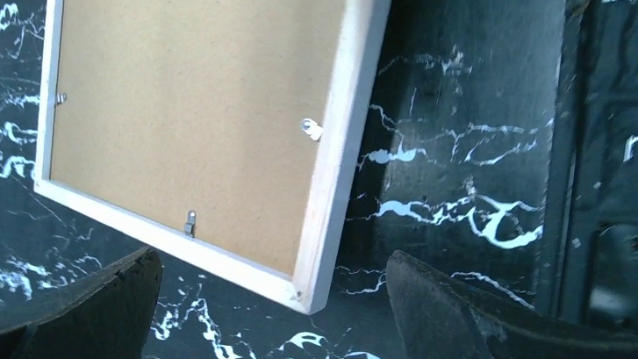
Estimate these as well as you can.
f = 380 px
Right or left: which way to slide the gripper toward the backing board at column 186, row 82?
The lateral correction needed for the backing board at column 186, row 82 is to the left.
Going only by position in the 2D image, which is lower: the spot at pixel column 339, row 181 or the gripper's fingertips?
The gripper's fingertips are lower in the 2D image.
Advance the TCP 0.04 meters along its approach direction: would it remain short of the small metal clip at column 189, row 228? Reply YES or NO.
YES
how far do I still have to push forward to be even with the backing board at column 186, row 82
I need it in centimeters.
The forward offset of the backing board at column 186, row 82 from the gripper's fingertips along the gripper's axis is 17.9 centimeters.
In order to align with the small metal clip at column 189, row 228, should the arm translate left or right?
The small metal clip at column 189, row 228 lies to the gripper's left.
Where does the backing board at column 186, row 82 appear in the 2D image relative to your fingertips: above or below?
The backing board at column 186, row 82 appears above the fingertips in the 2D image.
